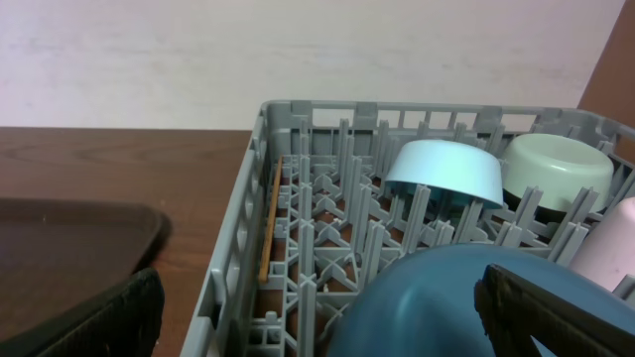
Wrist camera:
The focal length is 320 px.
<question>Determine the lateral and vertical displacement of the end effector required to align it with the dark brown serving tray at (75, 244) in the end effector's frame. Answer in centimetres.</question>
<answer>left by 24.9, then down by 13.0</answer>
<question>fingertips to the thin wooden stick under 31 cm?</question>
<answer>yes</answer>
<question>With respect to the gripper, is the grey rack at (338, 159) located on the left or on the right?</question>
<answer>right</answer>
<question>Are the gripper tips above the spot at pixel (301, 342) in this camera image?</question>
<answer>yes</answer>
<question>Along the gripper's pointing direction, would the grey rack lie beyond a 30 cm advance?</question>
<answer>yes</answer>
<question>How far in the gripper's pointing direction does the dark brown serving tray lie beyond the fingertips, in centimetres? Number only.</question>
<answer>19.9</answer>
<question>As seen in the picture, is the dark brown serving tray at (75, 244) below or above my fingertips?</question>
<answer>above</answer>
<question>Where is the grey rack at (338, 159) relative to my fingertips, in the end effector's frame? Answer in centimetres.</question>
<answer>right by 3.2, then down by 9.7, then forward by 35.8</answer>
